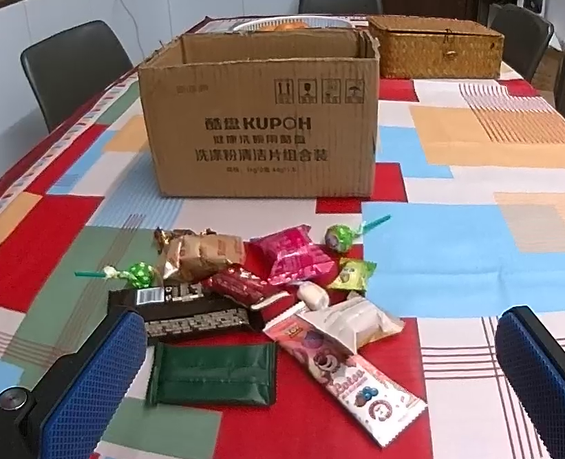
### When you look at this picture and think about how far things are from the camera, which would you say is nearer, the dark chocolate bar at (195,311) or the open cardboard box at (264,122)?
The dark chocolate bar

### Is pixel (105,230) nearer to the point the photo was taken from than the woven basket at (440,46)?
Yep

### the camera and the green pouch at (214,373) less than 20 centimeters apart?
Nope

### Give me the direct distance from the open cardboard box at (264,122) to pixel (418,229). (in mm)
About 178 millimeters

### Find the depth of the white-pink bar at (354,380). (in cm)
About 26.1 centimeters

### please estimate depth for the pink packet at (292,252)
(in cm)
About 34.0 centimeters

